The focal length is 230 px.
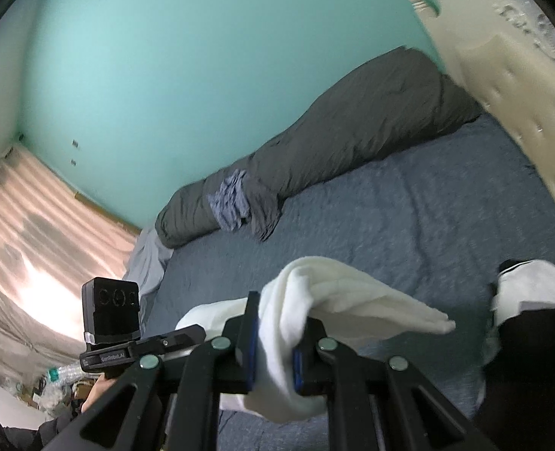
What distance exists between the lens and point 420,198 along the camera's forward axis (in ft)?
1.883

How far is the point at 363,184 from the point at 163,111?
1.052 m

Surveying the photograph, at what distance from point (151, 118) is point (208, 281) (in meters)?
0.944

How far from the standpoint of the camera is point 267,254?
2.908 ft

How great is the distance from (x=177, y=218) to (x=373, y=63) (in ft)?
4.154

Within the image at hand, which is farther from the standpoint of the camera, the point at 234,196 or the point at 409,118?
the point at 234,196

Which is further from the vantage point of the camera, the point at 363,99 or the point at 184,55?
the point at 184,55

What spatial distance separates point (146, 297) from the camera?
4.312ft

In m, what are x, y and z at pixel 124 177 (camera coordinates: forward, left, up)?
(1.486, 1.146, 0.382)

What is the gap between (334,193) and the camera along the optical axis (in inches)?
32.87

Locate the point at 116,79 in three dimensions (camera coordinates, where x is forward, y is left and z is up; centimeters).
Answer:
(88.5, 87.5, 82.5)

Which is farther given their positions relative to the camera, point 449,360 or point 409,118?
point 409,118

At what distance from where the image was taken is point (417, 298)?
0.438 metres

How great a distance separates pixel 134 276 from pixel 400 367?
6.210 ft

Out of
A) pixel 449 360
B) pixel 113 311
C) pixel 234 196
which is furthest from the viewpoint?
pixel 234 196

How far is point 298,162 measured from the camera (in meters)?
0.879

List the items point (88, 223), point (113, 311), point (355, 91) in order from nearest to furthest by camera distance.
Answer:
1. point (113, 311)
2. point (355, 91)
3. point (88, 223)

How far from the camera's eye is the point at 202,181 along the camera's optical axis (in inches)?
52.11

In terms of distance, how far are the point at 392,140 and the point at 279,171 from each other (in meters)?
0.449

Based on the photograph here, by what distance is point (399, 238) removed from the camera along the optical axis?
1.841 ft

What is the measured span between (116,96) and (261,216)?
1.117 meters

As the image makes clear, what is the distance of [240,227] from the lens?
1.114 m

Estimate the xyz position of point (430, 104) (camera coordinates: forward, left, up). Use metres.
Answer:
(0.524, -0.453, 0.367)
